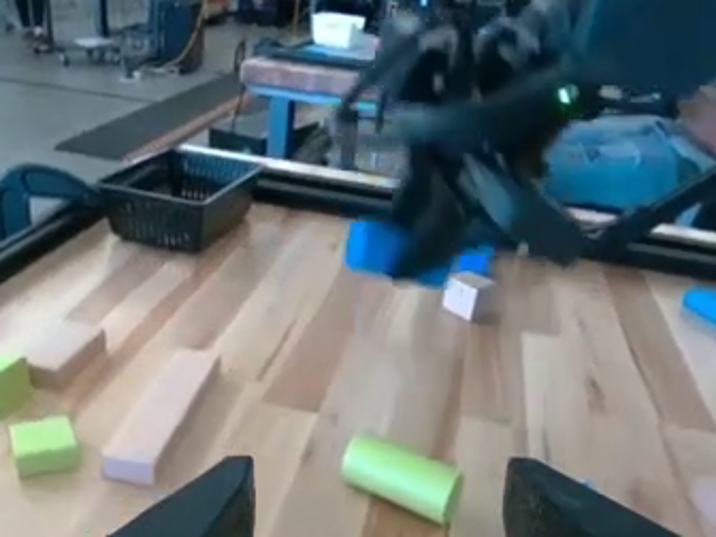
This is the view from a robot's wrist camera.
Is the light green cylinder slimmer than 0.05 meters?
Yes

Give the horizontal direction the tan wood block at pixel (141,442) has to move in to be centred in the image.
Right

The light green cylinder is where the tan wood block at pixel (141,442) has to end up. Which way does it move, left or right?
Right

